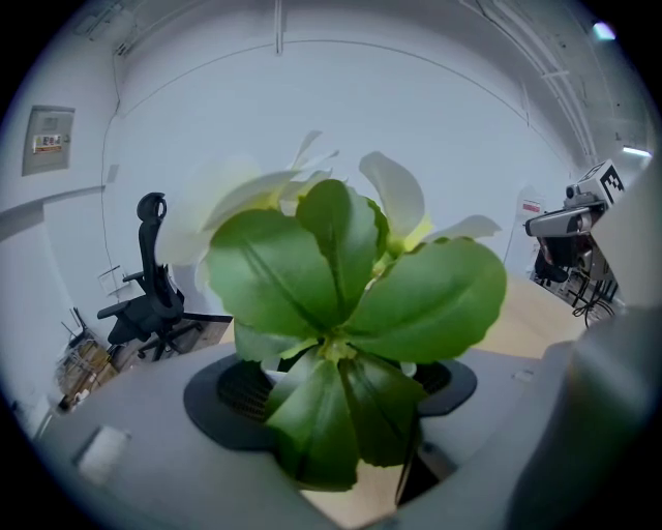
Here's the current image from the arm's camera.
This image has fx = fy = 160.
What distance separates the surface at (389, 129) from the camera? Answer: 0.737 m
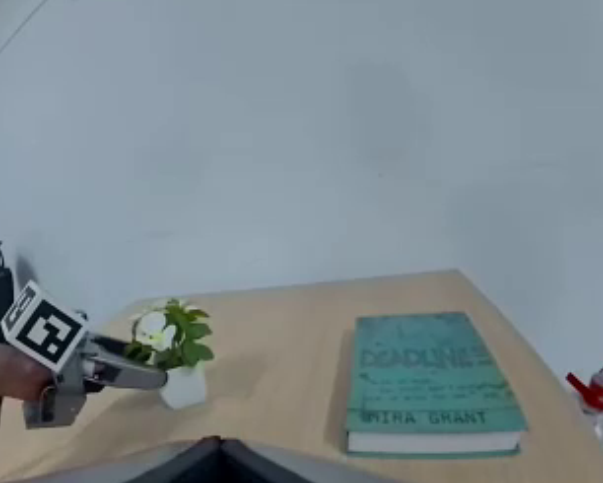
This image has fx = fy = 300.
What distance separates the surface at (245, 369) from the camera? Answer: 0.420 m
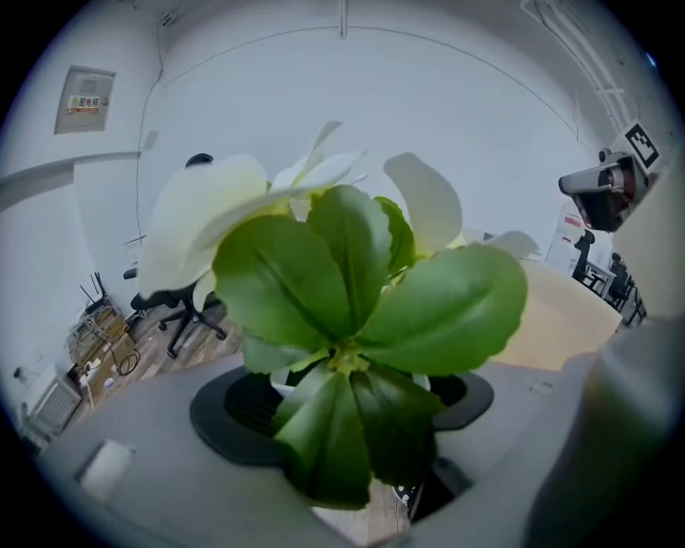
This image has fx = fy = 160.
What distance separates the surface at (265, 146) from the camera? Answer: 0.771 m
